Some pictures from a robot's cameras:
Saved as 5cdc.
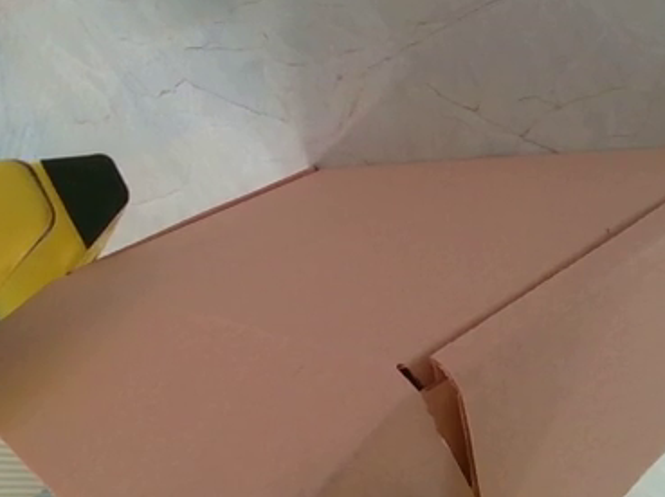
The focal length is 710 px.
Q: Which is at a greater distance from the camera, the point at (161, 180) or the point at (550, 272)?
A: The point at (161, 180)
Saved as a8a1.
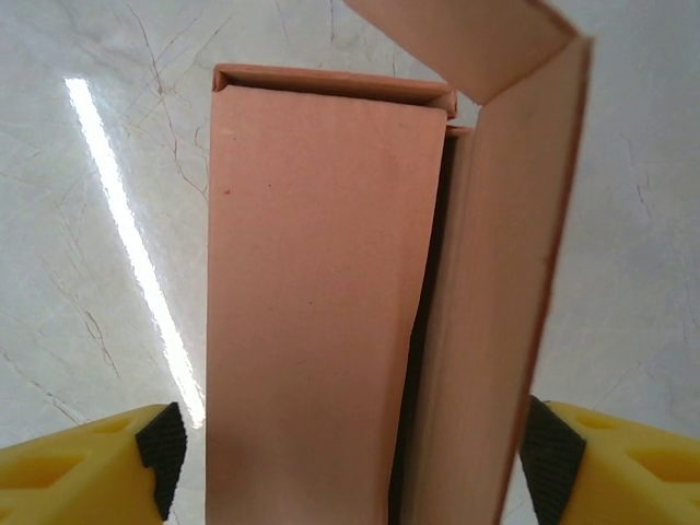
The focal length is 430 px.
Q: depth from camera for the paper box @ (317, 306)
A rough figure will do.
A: 78 millimeters
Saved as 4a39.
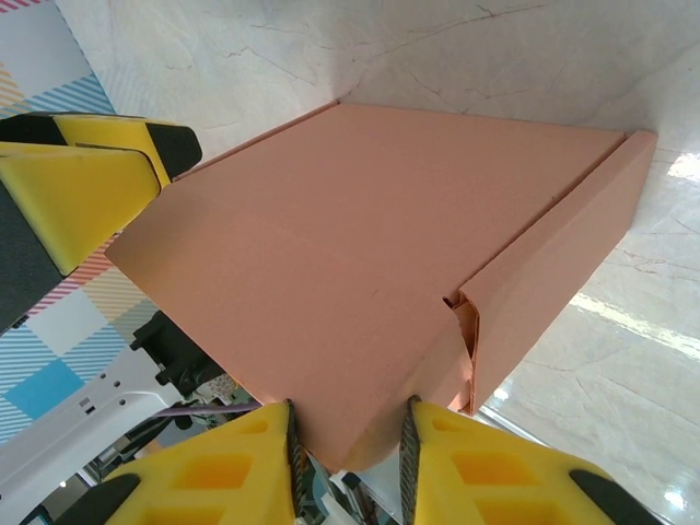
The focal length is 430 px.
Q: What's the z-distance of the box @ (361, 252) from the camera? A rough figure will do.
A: 120 millimeters
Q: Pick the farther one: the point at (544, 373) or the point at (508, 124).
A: The point at (544, 373)
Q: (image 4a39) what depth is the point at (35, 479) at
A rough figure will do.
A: 361 millimeters
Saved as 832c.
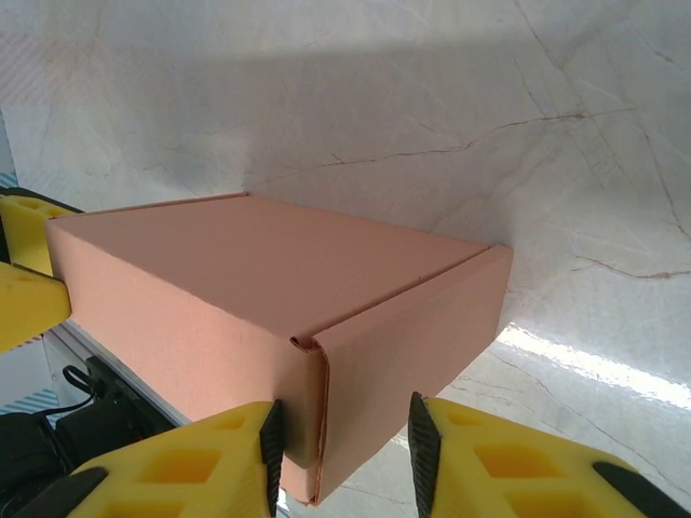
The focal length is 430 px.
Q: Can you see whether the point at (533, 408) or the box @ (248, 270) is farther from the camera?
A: The point at (533, 408)
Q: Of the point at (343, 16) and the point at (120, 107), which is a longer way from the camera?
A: The point at (120, 107)
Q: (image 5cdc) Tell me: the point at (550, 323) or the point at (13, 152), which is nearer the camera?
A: The point at (550, 323)
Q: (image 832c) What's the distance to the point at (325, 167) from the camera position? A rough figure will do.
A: 199 millimeters
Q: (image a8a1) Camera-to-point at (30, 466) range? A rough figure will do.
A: 68 millimeters
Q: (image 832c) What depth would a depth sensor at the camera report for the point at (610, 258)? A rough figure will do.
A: 133 millimeters
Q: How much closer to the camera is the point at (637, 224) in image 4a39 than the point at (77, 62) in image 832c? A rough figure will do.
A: 185 millimeters
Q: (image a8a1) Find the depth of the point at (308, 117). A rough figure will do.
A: 70 millimeters
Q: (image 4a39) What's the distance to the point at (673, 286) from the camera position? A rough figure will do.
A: 160 millimeters
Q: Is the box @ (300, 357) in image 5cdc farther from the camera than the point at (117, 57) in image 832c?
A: No
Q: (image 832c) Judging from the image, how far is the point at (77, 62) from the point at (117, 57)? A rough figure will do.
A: 72 millimeters
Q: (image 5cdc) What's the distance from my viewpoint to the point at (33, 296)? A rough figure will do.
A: 195 millimeters
